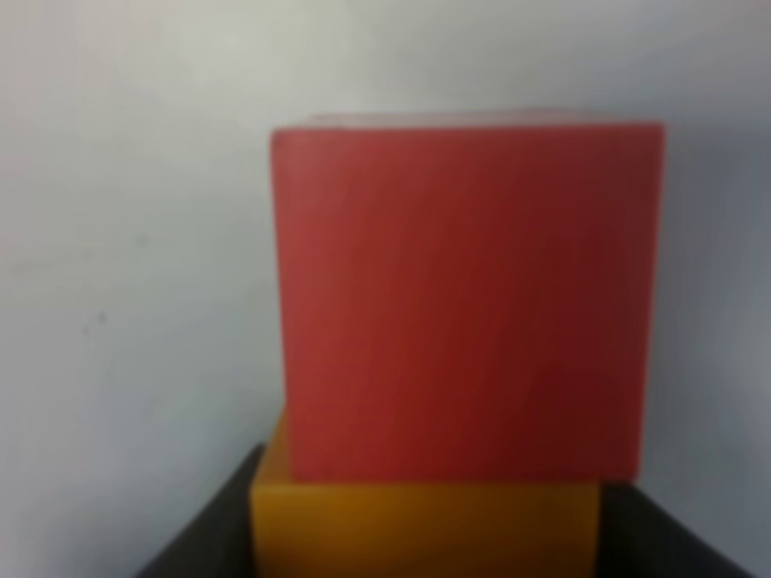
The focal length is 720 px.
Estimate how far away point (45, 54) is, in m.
0.113
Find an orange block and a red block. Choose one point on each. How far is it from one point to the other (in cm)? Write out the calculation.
Orange block: at (422, 530), depth ≈ 9.3 cm
Red block: at (464, 302), depth ≈ 8.1 cm
Offset in the image plane ≈ 3.0 cm
Depth offset = 9.3 - 8.1 = 1.2 cm
Distance = sqrt(offset in the image plane^2 + depth offset^2) = sqrt(3.0^2 + 1.2^2) = 3.2 cm
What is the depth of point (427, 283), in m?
0.081
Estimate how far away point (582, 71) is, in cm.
11.6
